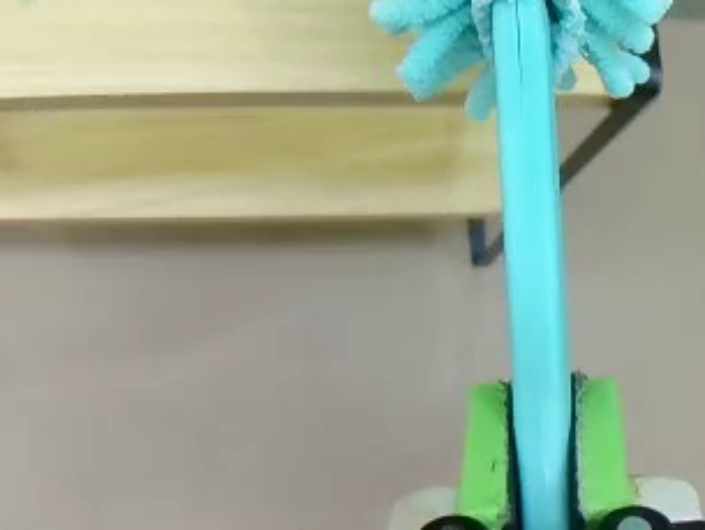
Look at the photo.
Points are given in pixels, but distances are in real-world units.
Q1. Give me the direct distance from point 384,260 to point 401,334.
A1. 55 millimetres

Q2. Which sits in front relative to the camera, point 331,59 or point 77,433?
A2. Point 331,59

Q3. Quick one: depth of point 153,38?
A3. 273 millimetres

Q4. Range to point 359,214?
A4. 451 millimetres

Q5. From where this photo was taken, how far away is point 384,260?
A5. 612 millimetres

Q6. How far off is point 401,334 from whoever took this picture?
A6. 604 millimetres

